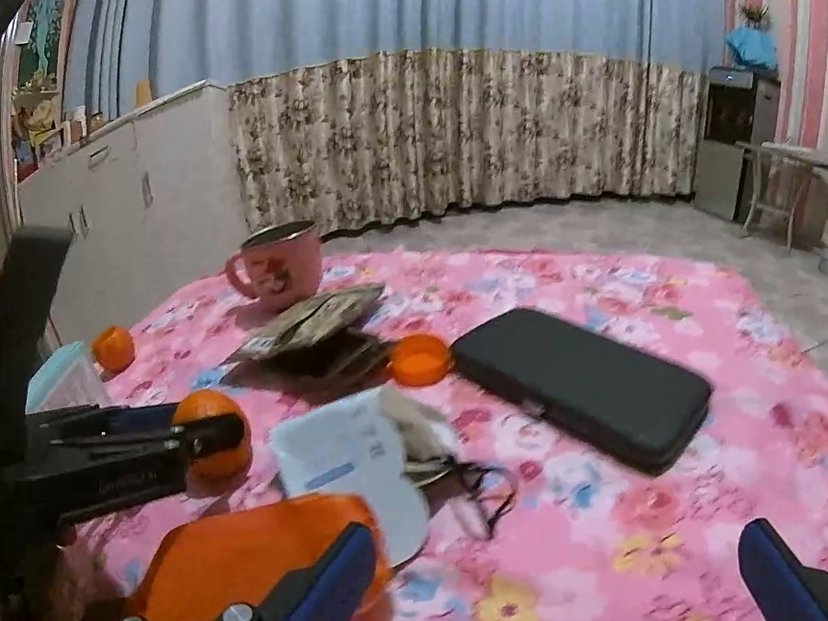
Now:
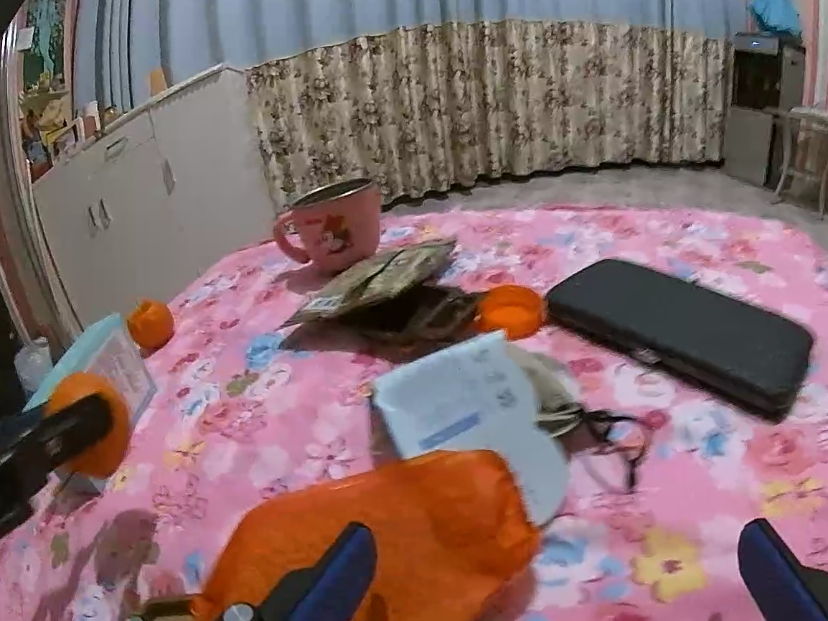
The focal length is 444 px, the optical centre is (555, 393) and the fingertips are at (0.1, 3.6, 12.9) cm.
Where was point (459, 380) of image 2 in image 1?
[337, 433]
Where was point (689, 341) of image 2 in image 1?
[575, 394]
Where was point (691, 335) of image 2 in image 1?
[579, 388]
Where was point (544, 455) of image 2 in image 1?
[408, 502]
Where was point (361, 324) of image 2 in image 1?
[287, 367]
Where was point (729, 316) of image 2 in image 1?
[623, 368]
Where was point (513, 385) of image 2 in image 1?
[383, 440]
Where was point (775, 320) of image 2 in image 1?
[673, 371]
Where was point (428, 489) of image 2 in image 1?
[305, 525]
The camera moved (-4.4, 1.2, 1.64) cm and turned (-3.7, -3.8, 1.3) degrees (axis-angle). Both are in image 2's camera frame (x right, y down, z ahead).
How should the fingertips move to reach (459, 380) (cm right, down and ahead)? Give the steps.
Same point in image 1: (337, 433)
Lens distortion: too large to triangulate
Depth ≈ 16.0 cm
Right of the camera = (x - centre x) × depth / focal length = (459 - 555) × 16.0 / 444 = -3.5 cm
Down from the camera = (y - centre y) × depth / focal length = (380 - 393) × 16.0 / 444 = -0.5 cm
From the fingertips = (right, down, depth) - fingertips = (-3.5, -0.5, 16.0) - (0.1, 3.6, 12.9) = (-3.6, -4.1, 3.1) cm
Between the fingers? no
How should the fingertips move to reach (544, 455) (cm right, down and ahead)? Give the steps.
Same point in image 1: (408, 502)
Lens distortion: too large to triangulate
Depth ≈ 15.9 cm
Right of the camera = (x - centre x) × depth / focal length = (544 - 555) × 15.9 / 444 = -0.4 cm
Down from the camera = (y - centre y) × depth / focal length = (455 - 393) × 15.9 / 444 = 2.2 cm
From the fingertips = (right, down, depth) - fingertips = (-0.4, 2.2, 15.9) - (0.1, 3.6, 12.9) = (-0.5, -1.4, 3.0) cm
Between the fingers? no
